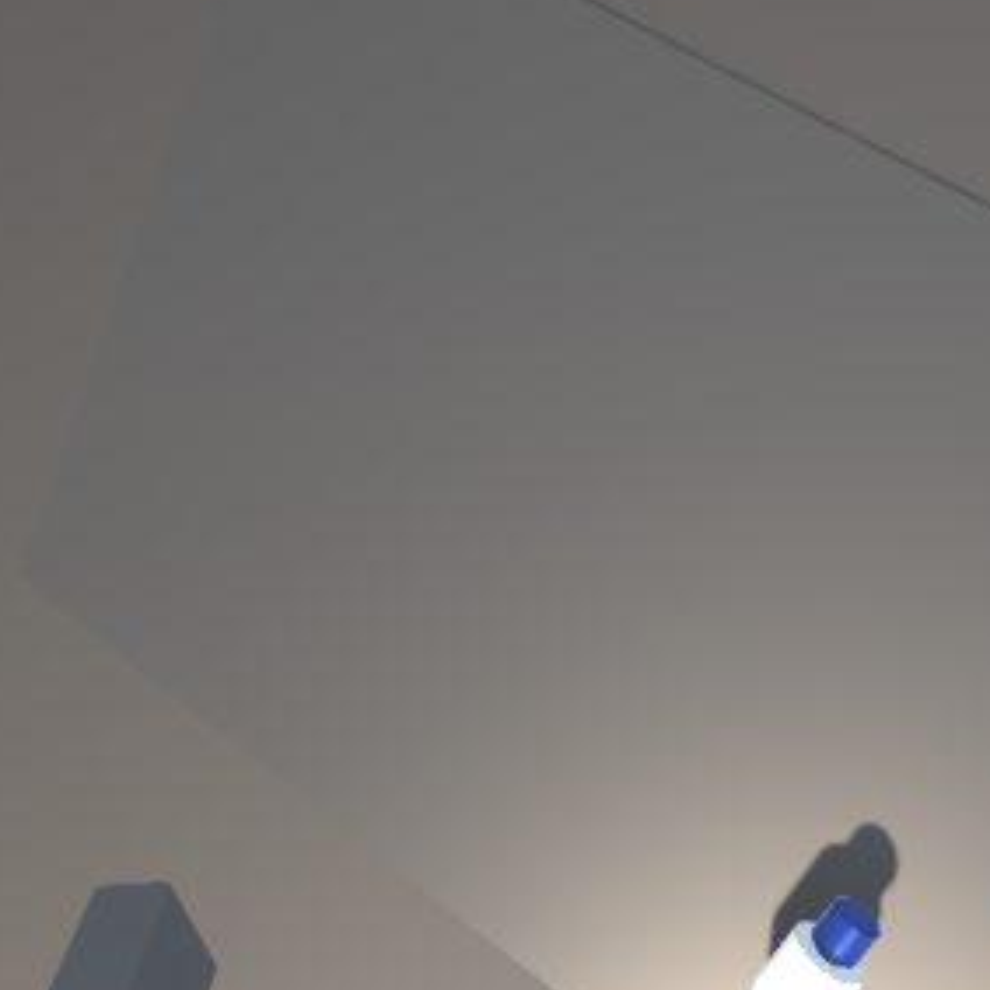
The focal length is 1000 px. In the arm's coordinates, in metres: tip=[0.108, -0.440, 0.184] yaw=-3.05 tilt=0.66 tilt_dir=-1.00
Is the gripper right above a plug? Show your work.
Plug: at (813, 974)
Where the gripper would land, going straight down: (816, 675)
Gap right in the picture: about 0.002 m
Gap up in the picture: about -0.066 m
Picture right, in the arm's axes = (cos(yaw), sin(yaw)) = (cos(-3.05), sin(-3.05)) = (-0.996, -0.091)
Picture up, in the arm's axes = (-sin(yaw), cos(yaw)) = (0.091, -0.996)
Move = gap right * picture right + gap up * picture up = 0.002 * (-0.996, -0.091) + (-0.066) * (0.091, -0.996) = (-0.008, 0.066) m
Goal = tip + move = (0.108, -0.440) + (-0.008, 0.066) = (0.100, -0.374) m
Distance to move = sqrt((-0.008)^2 + 0.066^2) = 0.066 m
Lined up (within 0.02 m)? 0.066 >= 0.02, so no
